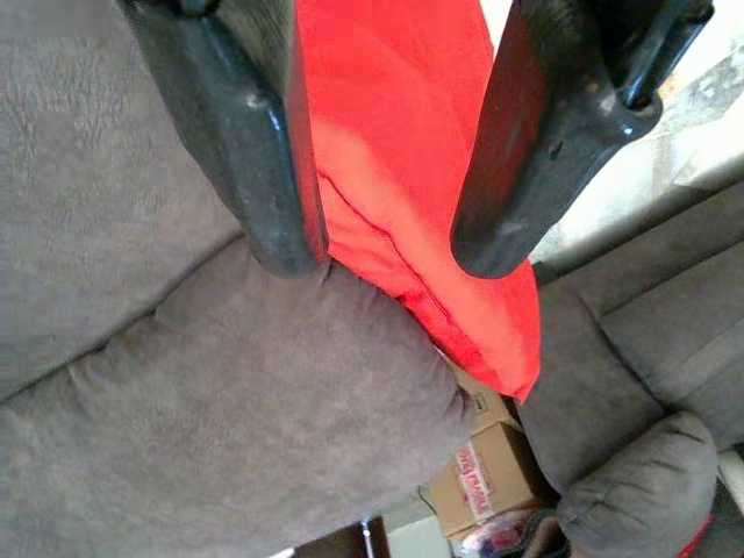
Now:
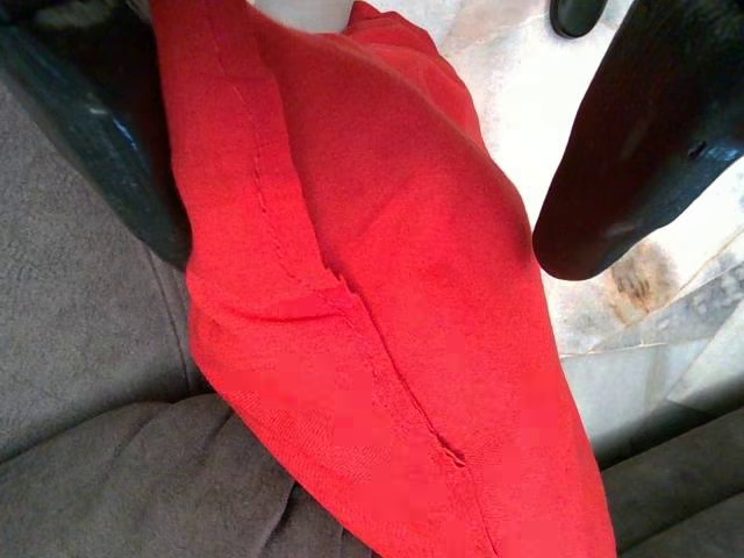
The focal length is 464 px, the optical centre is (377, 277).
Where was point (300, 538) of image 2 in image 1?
[335, 284]
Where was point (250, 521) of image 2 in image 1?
[311, 279]
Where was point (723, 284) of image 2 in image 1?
[733, 63]
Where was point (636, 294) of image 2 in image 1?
hidden
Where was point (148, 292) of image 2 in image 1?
hidden
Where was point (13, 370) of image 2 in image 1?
[186, 230]
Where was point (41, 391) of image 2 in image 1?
[200, 238]
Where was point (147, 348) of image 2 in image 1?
hidden
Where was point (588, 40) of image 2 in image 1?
out of view
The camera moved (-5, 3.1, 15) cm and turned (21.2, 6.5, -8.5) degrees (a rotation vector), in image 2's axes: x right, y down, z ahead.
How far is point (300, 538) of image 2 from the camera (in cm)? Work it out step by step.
In image 1: (335, 284)
Lens distortion: small
With the camera's turn undone = (335, 284) rotated by (-21.2, -6.5, 8.5) degrees = (261, 455)
Disparity in y = 455 - 538 = -83 px
Pixels from centre = 455 - 277 = 178 px
Depth = (focal length * move down - pixels from centre * move ahead) / disparity = (464 * 3.1 - 178 * 15) / (-83) = (1438.4 - 2670) / (-83) = -1231.6 / (-83) = 14.8 cm
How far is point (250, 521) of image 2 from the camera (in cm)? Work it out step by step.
In image 1: (311, 279)
Lens distortion: small
With the camera's turn undone = (311, 279) rotated by (-21.2, -6.5, 8.5) degrees = (236, 446)
Disparity in y = 446 - 521 = -75 px
Pixels from centre = 446 - 277 = 169 px
Depth = (focal length * move down - pixels from centre * move ahead) / disparity = (464 * 3.1 - 169 * 15) / (-75) = (1438.4 - 2535) / (-75) = -1096.6 / (-75) = 14.6 cm
